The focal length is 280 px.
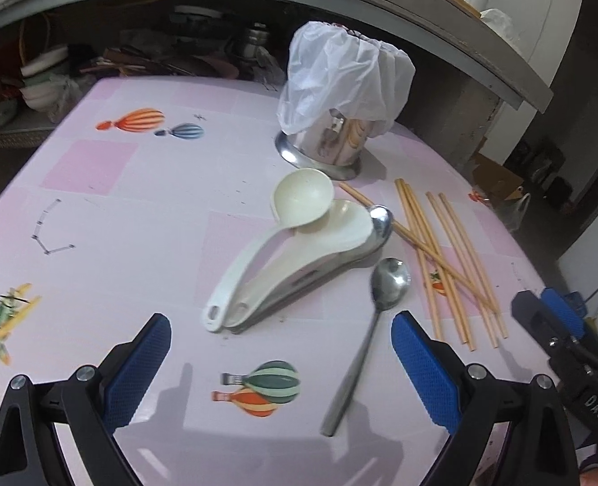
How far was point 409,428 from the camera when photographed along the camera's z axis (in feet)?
0.52

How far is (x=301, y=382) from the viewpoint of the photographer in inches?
6.52

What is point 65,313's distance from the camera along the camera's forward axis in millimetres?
136

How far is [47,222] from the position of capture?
0.17 meters

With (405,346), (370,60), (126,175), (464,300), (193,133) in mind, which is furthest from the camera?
(193,133)

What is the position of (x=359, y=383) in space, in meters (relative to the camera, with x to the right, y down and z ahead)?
(0.044, 0.100, 0.176)

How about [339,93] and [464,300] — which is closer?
[339,93]

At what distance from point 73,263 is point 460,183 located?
57.8 cm

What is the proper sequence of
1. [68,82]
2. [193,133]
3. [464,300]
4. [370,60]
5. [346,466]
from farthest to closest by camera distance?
[68,82], [193,133], [464,300], [370,60], [346,466]

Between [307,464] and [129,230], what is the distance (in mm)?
218

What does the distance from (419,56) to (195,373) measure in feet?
2.66

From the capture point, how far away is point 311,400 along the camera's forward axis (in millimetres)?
159

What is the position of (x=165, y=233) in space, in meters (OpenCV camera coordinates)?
(-0.109, -0.008, 0.209)

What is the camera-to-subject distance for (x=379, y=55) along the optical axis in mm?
213

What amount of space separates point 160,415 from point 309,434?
91mm

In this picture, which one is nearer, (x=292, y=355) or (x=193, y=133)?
(x=292, y=355)

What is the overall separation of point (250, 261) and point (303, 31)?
0.24m

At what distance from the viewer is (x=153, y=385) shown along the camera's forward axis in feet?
0.44

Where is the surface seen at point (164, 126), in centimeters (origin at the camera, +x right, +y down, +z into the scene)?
(-17.1, -15.0, 30.2)

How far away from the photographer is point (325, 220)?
0.836 feet

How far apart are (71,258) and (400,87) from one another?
0.35m

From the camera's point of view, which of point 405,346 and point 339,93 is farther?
point 339,93

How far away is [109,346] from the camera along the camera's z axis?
0.14m
